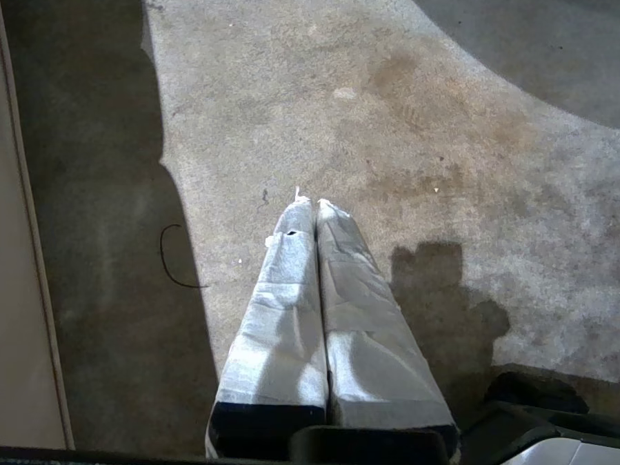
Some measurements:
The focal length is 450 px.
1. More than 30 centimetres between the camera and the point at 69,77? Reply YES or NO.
YES
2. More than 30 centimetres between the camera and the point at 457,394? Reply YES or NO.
YES
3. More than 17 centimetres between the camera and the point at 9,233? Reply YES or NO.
YES
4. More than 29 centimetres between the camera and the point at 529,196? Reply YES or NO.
YES
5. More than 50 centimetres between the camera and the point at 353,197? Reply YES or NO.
YES
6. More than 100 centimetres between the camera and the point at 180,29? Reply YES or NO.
NO
